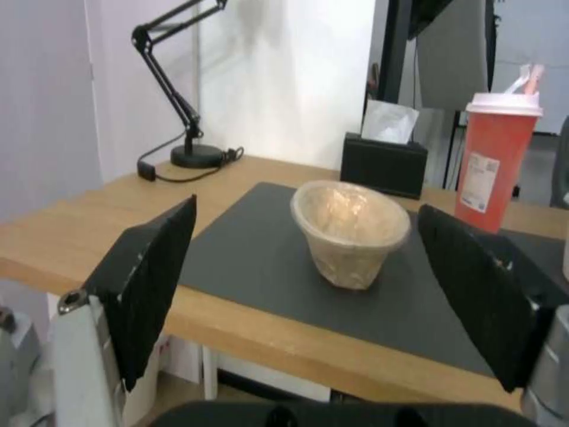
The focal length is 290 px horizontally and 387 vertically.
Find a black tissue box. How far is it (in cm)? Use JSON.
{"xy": [384, 155], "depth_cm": 69.5}
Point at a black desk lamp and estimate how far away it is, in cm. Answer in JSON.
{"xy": [197, 156], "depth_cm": 76.1}
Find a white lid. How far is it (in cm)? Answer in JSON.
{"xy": [504, 104], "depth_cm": 37.0}
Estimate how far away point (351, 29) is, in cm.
80.2
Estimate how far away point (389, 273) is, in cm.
39.7
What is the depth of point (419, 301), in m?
0.35
